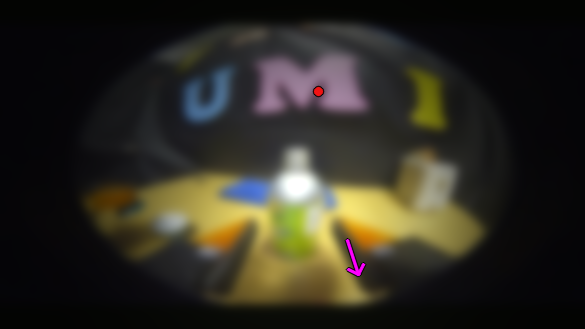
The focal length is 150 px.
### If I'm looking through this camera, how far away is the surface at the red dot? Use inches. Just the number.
16.0

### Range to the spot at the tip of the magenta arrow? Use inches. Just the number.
2.7

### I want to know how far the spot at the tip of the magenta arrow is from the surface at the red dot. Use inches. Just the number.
20.5

